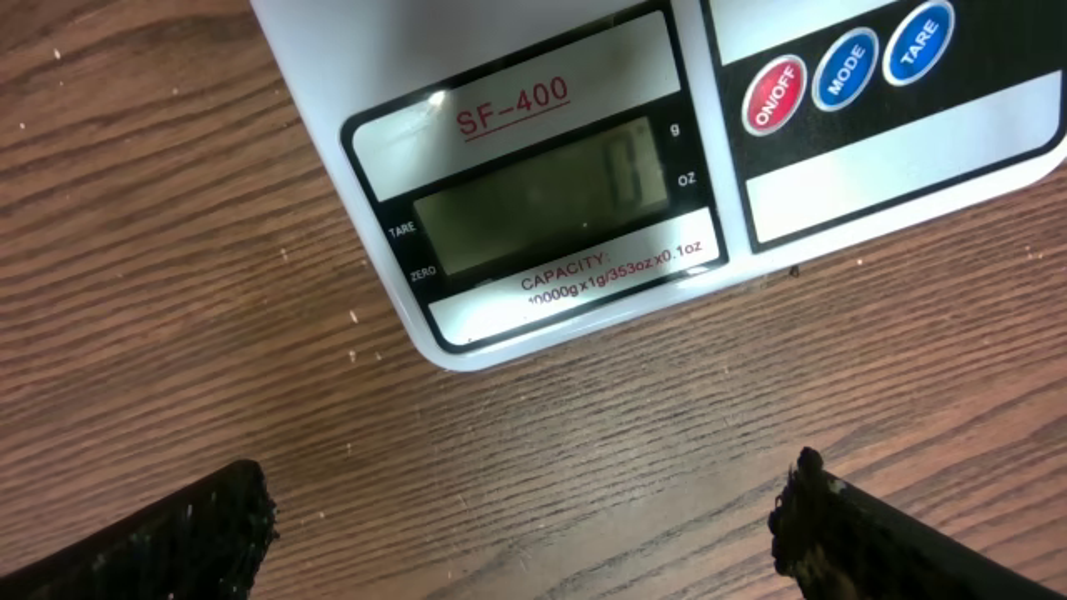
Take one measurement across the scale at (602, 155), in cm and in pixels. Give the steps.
Real span ~ 14.8 cm
Edge pixels: (334, 185), (1027, 185)
Apparent span = 1027 - 334 = 693 px
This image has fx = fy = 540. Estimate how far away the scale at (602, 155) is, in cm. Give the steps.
Distance from the camera = focal length * real span / apparent span = 540 * 14.8 / 693 = 11.5 cm
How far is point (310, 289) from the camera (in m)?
0.137
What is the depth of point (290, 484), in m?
0.153
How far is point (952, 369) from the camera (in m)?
0.144
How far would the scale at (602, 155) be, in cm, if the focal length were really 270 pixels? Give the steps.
Distance from the camera = focal length * real span / apparent span = 270 * 14.8 / 693 = 5.8 cm
